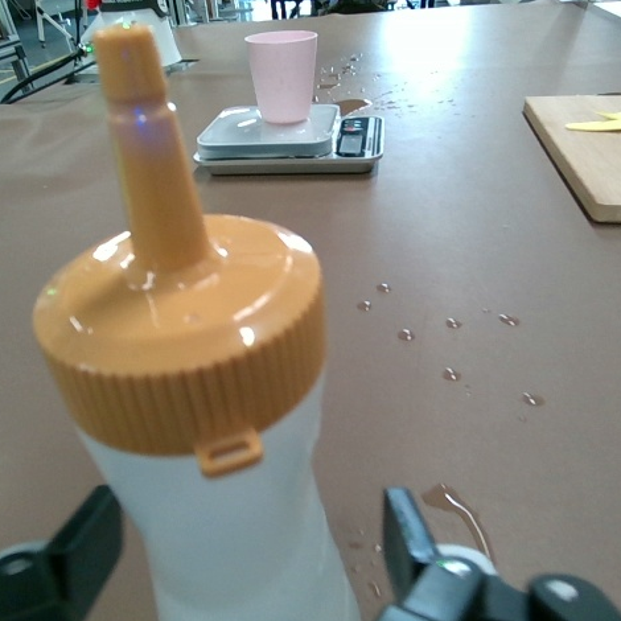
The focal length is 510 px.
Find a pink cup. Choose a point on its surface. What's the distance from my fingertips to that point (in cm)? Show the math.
Where the fingertips would meet: at (256, 504), depth ≈ 16.4 cm
Pink cup: at (282, 57), depth ≈ 51.9 cm
Ahead = object depth - fingertip depth = 51.9 - 16.4 = 35.5 cm
Right of the fingertips ≈ 0.3 cm
Down from the fingertips ≈ -32.6 cm
Distance = sqrt(ahead^2 + right^2 + down^2) = sqrt(35.5^2 + 0.3^2 + (-32.6)^2) = 48.2 cm
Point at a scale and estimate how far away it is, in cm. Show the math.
Pixel: (238, 144)
Edge pixels: (197, 139), (382, 139)
Size in pixels = 382 - 197 = 185 px
Physical size ≈ 20.2 cm
Distance = focal length * physical size / size in pixels = 510 * 20.2 / 185 = 55.7 cm
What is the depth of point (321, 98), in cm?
78.9
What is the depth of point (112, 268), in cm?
9.4
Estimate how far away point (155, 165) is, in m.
0.082
